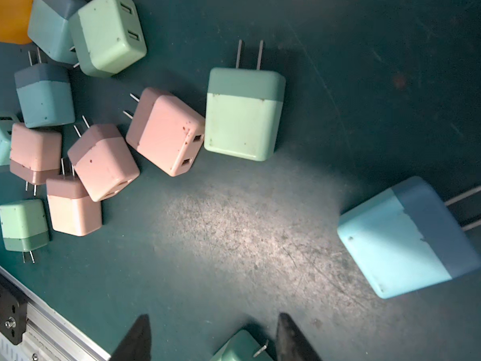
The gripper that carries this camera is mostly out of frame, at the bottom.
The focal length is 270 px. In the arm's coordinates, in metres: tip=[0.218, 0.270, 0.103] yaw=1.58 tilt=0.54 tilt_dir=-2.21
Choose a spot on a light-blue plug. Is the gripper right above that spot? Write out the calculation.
Light-blue plug: at (405, 237)
Going straight down, the gripper lands at: (277, 245)
Error right in the picture ≈ 0.063 m
Error up in the picture ≈ 0.023 m
Picture right, in the arm's axes = (cos(yaw), sin(yaw)) = (cos(1.58), sin(1.58)) = (-0.009, 1.000)
Picture up, in the arm's axes = (-sin(yaw), cos(yaw)) = (-1.000, -0.009)
Move = error right × picture right + error up × picture up = 0.063 × (-0.009, 1.000) + 0.023 × (-1.000, -0.009) = (-0.024, 0.063) m
Goal = tip + move = (0.218, 0.270) + (-0.024, 0.063) = (0.194, 0.333) m
Distance to move = √((-0.024)² + 0.063²) = 0.067 m
Lined up (within 0.02 m)? 0.067 ≥ 0.02, so no
